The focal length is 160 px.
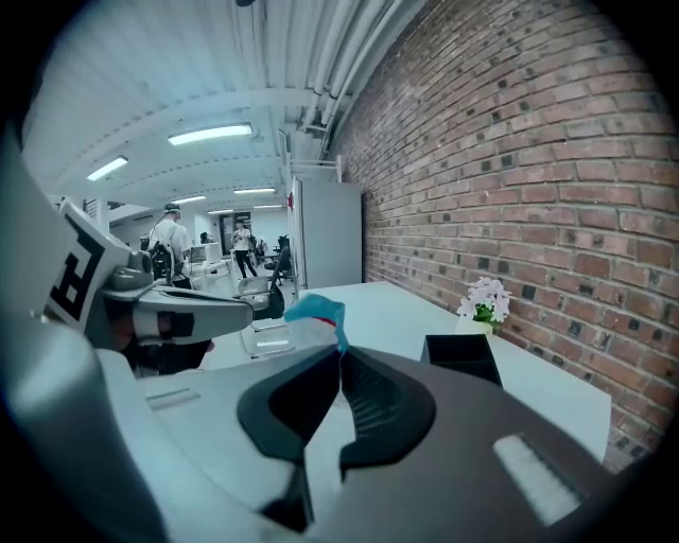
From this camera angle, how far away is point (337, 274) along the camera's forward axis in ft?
4.21

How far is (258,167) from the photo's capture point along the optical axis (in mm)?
3013

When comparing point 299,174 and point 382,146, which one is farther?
point 299,174

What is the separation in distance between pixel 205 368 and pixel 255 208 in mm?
3791

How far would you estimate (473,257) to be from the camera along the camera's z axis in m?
0.49

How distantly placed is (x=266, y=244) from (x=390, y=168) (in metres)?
3.62

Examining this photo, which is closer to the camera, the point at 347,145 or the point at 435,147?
the point at 435,147

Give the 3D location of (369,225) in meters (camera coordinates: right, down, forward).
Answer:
(0.231, -0.350, 1.273)

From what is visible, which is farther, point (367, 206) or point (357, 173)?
point (357, 173)

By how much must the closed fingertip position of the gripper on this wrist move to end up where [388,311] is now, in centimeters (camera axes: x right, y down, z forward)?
(20.7, 13.1, 54.3)

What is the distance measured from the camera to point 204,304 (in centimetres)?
9.9

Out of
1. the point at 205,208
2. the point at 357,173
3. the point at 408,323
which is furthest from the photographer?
the point at 205,208

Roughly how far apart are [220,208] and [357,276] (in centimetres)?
460.2

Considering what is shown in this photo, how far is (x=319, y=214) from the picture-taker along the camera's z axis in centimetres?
115.2

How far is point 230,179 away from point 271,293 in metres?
3.96

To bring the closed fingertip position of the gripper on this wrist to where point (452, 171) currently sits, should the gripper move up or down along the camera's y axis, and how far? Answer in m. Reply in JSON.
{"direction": "up", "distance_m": 0.448}

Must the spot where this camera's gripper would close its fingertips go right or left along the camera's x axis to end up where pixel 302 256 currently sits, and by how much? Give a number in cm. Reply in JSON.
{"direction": "left", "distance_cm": 28.1}

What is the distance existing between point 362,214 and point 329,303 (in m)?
1.38

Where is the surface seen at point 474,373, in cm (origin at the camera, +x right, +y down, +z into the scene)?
(23.9, 19.0, 20.5)

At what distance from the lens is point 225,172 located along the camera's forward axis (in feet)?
9.70

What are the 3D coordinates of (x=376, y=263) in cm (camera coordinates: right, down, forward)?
(27.0, -3.5, 123.0)

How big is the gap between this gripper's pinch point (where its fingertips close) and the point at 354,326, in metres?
0.47

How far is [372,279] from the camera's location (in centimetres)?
130.6

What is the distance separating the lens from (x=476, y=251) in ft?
1.57

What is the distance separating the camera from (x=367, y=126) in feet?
3.54

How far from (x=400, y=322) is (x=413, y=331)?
0.07 meters

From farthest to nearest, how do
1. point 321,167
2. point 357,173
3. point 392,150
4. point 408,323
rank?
point 321,167
point 357,173
point 392,150
point 408,323
